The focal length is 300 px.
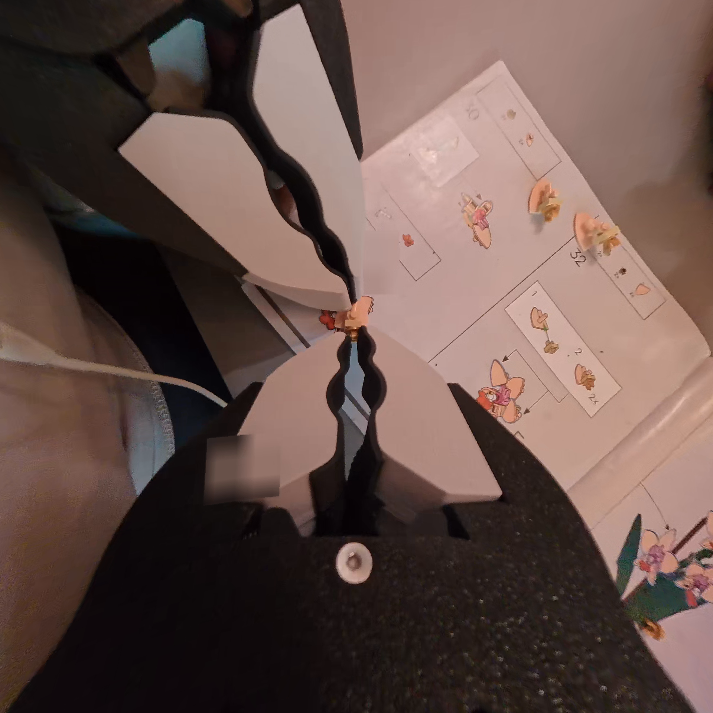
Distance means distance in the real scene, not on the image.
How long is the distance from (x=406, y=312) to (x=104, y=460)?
13.9 cm

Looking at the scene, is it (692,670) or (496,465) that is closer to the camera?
(496,465)

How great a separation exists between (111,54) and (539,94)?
0.194 meters

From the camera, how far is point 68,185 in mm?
67

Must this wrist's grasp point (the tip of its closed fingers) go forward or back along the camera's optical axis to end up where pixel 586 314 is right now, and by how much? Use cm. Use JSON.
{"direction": "forward", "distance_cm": 1.9}

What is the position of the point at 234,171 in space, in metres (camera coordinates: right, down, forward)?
(-0.034, -0.052, 0.084)

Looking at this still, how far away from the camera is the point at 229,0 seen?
71 mm

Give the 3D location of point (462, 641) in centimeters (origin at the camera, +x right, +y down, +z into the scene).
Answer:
(1.5, 3.9, 4.1)

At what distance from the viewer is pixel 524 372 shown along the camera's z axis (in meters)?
0.159

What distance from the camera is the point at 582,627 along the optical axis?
4.3cm

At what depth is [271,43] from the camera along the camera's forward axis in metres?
0.080

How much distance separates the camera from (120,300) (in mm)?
148

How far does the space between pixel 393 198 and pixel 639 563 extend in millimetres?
235

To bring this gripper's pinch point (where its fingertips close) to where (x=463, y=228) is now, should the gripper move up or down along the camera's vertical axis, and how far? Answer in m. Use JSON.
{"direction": "up", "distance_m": 0.056}

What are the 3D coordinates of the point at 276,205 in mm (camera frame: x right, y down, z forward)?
(-25, -48, 95)

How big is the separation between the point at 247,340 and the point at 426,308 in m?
0.091

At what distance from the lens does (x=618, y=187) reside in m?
0.165

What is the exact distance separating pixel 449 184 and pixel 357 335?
93 mm

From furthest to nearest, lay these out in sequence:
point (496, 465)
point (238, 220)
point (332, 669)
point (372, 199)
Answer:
1. point (372, 199)
2. point (238, 220)
3. point (496, 465)
4. point (332, 669)

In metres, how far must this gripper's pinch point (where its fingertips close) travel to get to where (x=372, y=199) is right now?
0.070

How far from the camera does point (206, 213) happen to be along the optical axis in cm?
8.4

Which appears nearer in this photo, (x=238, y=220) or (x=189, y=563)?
(x=189, y=563)

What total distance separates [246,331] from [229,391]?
0.030 m

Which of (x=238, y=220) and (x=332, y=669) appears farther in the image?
(x=238, y=220)

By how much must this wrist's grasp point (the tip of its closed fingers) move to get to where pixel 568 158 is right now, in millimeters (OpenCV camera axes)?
(116, -97, 19)

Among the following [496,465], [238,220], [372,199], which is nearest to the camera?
[496,465]

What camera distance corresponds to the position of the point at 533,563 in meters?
0.053
